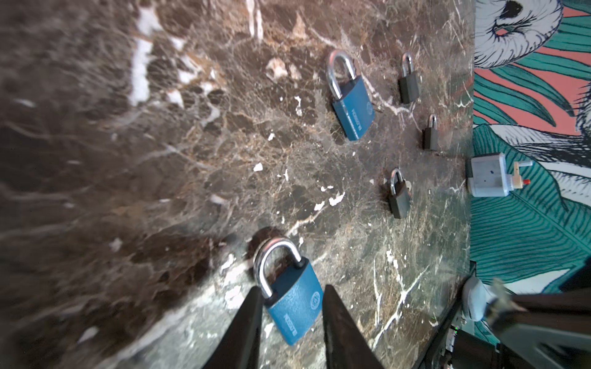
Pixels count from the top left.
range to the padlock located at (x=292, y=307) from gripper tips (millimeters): 38
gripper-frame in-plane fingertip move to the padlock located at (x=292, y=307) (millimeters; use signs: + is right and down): 3, 34
